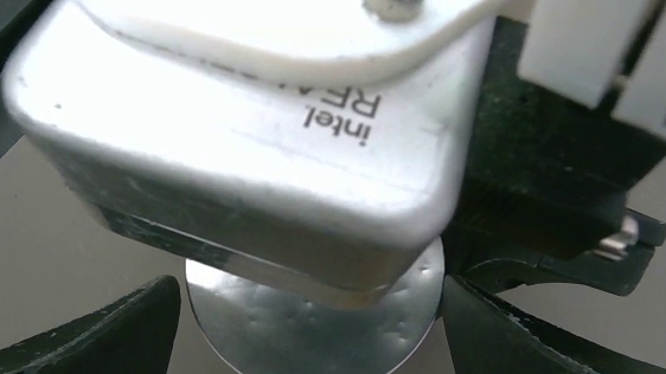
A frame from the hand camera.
Q1. Range to the round silvery disc?
(1) 80 mm
(2) 143 mm
A1. 2

